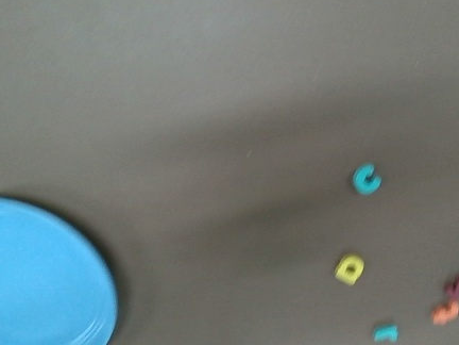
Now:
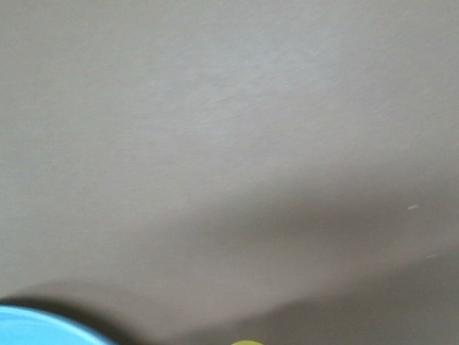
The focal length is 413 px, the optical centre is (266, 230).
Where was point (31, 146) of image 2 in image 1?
[7, 98]
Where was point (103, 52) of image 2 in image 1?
[57, 42]
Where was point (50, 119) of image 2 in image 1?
[20, 82]
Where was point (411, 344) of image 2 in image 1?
[247, 233]
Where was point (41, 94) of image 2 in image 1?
[14, 65]
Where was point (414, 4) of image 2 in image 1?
[252, 36]
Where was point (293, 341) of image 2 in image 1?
[178, 229]
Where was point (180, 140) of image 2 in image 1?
[108, 103]
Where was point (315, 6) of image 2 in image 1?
[193, 30]
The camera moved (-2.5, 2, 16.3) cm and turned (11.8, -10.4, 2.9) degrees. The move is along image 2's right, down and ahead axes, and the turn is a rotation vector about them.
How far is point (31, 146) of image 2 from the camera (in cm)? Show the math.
Match in image 1: (7, 98)
Lens distortion: small
With the camera's turn undone = (7, 98) rotated by (-11.8, 10.4, -2.9) degrees = (106, 204)
Shift in x = 106 - 31 = 75 px
Pixels from centre = 106 - 266 = -160 px
Depth = (focal length * move right - pixels from centre * move ahead) / shift = (413 * (-2.5) - (-160) * 16.3) / 75 = (-1032.5 - (-2608)) / 75 = 1575.5 / 75 = 21.0 cm
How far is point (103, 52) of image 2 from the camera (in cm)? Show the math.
Match in image 1: (57, 42)
Lens distortion: small
With the camera's turn undone = (57, 42) rotated by (-11.8, 10.4, -2.9) degrees = (148, 154)
Shift in y = 154 - 52 = 102 px
Pixels from centre = 154 - 230 = -76 px
Depth = (focal length * move down - pixels from centre * move ahead) / shift = (413 * 2 - (-76) * 16.3) / 102 = (826 - (-1238.8)) / 102 = 2064.8 / 102 = 20.2 cm
